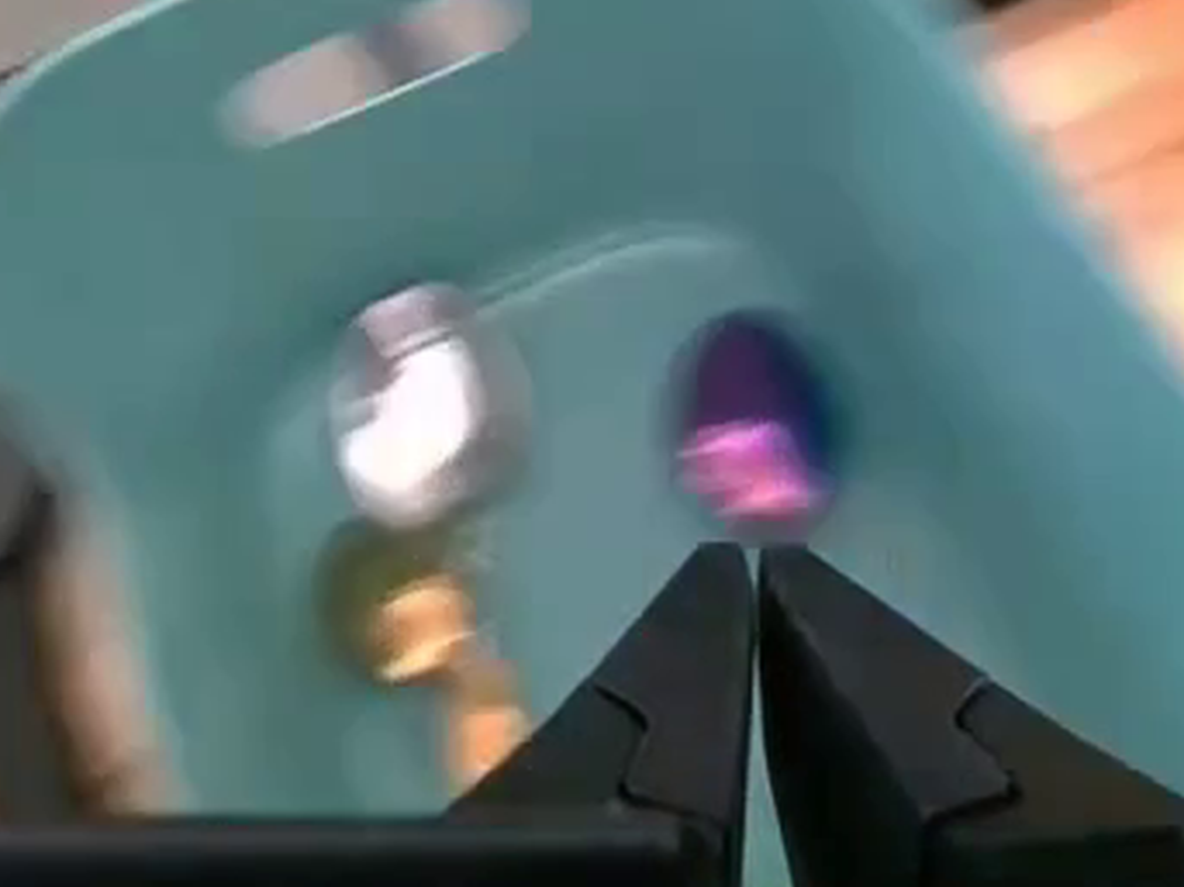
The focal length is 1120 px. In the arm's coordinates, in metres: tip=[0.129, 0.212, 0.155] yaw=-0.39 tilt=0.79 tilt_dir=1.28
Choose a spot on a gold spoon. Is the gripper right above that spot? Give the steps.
Gold spoon: at (419, 622)
Spot straight below the gripper: (776, 792)
Error right in the image ≈ -0.085 m
Error up in the image ≈ 0.039 m
Image right, in the arm's axes = (cos(yaw), sin(yaw)) = (cos(-0.39), sin(-0.39)) = (0.925, -0.380)
Image up, in the arm's axes = (-sin(yaw), cos(yaw)) = (0.380, 0.925)
Move = error right · image right + error up · image up = -0.085 · (0.925, -0.380) + 0.039 · (0.380, 0.925) = (-0.064, 0.068) m
Target = tip + move = (0.129, 0.212) + (-0.064, 0.068) = (0.065, 0.280) m
Length of the move = √((-0.064)² + 0.068²) = 0.093 m
Lined up (within 0.02 m)? 0.093 ≥ 0.02, so no
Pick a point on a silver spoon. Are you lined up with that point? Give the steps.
Silver spoon: at (409, 405)
Spot straight below the gripper: (776, 792)
Error right in the image ≈ -0.088 m
Error up in the image ≈ 0.093 m
Image right, in the arm's axes = (cos(yaw), sin(yaw)) = (cos(-0.39), sin(-0.39)) = (0.925, -0.380)
Image up, in the arm's axes = (-sin(yaw), cos(yaw)) = (0.380, 0.925)
Move = error right · image right + error up · image up = -0.088 · (0.925, -0.380) + 0.093 · (0.380, 0.925) = (-0.046, 0.119) m
Target = tip + move = (0.129, 0.212) + (-0.046, 0.119) = (0.083, 0.331) m
Length of the move = √((-0.046)² + 0.119²) = 0.128 m
Lined up (within 0.02 m)? 0.128 ≥ 0.02, so no
